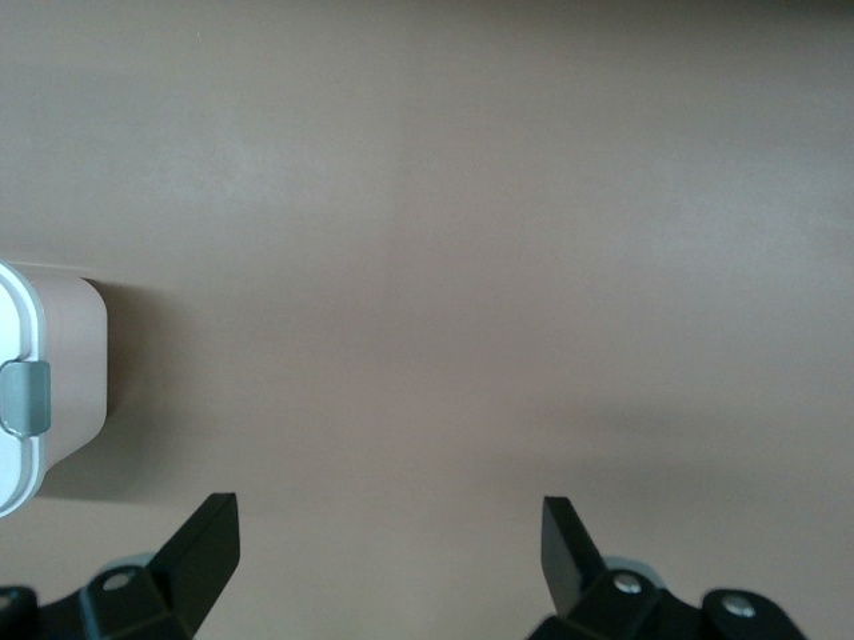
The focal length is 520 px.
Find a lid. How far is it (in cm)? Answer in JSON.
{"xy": [24, 372], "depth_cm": 42.7}
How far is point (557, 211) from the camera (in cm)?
56.2
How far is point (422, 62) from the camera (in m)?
0.545
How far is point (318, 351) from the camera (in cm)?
58.2
